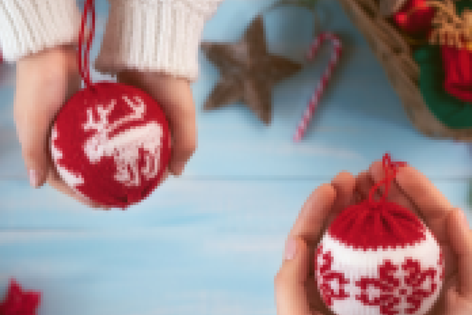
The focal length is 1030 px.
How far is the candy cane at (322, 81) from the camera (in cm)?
85.4
